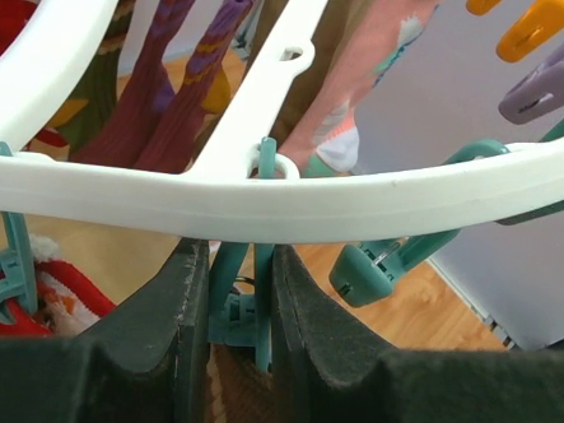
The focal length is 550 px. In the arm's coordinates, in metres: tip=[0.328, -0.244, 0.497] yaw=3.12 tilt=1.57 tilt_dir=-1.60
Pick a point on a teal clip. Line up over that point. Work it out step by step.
Teal clip: pixel (245, 316)
Spot straight below the gripper: (241, 250)
Offset right in the image ≈ 0.002 m
Offset up in the image ≈ -0.018 m
Image right, in the arm's axes = (cos(yaw), sin(yaw)) = (cos(3.12), sin(3.12)) = (-1.000, 0.022)
Image up, in the arm's axes = (-sin(yaw), cos(yaw)) = (-0.022, -1.000)
Move = offset right × image right + offset up × image up = 0.002 × (-1.000, 0.022) + (-0.018) × (-0.022, -1.000) = (-0.002, 0.018) m
New position = tip + move = (0.328, -0.244) + (-0.002, 0.018) = (0.326, -0.226) m
Length of the move = √((-0.002)² + 0.018²) = 0.018 m
Lined up before moving (within 0.02 m)? 0.018 < 0.02, so yes
